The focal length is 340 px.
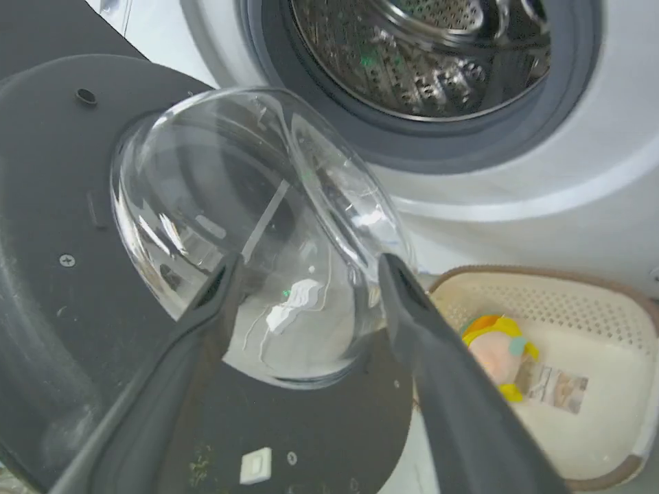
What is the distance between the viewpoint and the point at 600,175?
1.138 feet

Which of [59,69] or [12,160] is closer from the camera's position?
[12,160]

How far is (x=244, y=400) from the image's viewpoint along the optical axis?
19.5 cm

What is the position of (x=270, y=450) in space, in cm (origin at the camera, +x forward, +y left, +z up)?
(19.0, 3.4, -11.7)

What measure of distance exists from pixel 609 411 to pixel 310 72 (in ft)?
1.92

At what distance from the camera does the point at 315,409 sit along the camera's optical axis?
0.22 metres

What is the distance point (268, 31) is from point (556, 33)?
11.01 inches

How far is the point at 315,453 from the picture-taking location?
209 mm

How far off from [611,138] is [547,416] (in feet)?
1.27

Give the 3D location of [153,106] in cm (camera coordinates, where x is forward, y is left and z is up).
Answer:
(24.4, 13.3, 10.7)

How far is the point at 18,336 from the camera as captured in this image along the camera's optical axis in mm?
137

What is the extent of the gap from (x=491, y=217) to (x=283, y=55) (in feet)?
1.16

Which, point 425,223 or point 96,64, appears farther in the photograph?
point 425,223

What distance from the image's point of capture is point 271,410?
20.2 cm

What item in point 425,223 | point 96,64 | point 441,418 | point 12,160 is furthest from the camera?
point 425,223

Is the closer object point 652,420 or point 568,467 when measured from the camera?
point 652,420

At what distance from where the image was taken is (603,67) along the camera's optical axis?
26.2cm

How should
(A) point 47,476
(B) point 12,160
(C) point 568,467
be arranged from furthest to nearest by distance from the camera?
(C) point 568,467 > (B) point 12,160 > (A) point 47,476

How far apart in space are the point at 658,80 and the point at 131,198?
0.37 metres

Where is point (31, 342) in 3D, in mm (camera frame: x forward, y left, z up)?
(138, 133, -43)

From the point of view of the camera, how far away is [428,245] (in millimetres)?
668

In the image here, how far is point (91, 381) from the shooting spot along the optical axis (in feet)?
0.47

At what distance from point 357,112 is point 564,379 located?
480 millimetres
